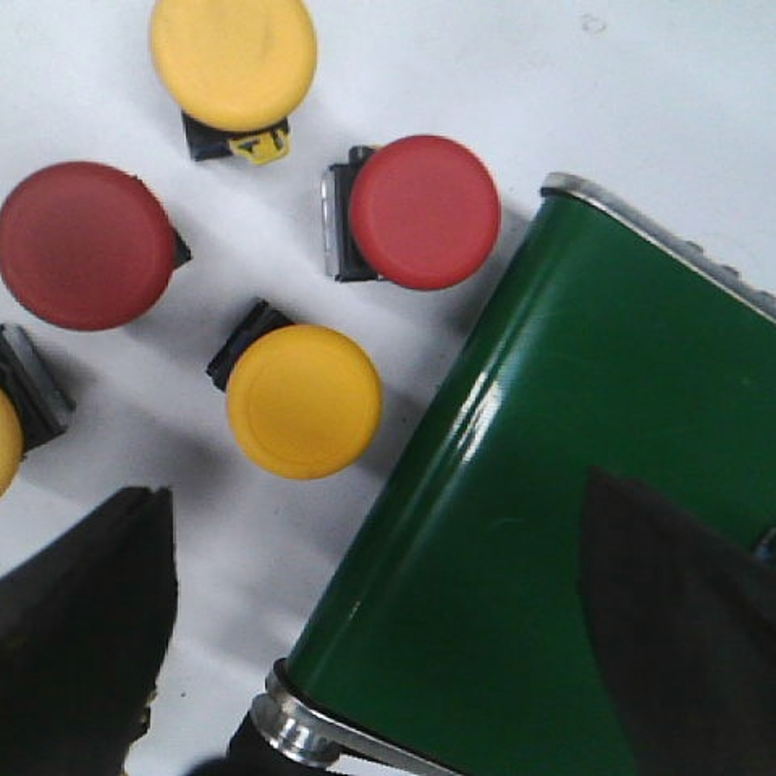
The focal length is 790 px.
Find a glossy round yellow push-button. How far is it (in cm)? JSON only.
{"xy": [236, 60], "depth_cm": 18.4}
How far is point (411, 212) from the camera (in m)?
0.194
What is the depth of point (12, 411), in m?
0.182
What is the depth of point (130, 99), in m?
0.248
